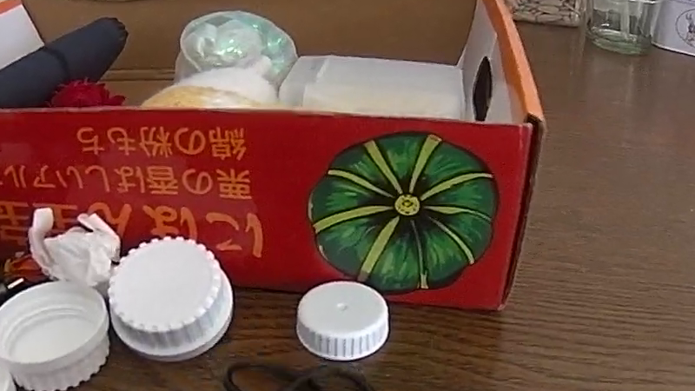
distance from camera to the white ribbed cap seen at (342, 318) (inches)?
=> ~8.1 in
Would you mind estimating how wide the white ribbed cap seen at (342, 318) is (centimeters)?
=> ~2.9 cm
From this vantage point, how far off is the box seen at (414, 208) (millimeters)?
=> ~198 mm
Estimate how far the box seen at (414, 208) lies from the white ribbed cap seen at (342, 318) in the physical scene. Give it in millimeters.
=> ~42 mm
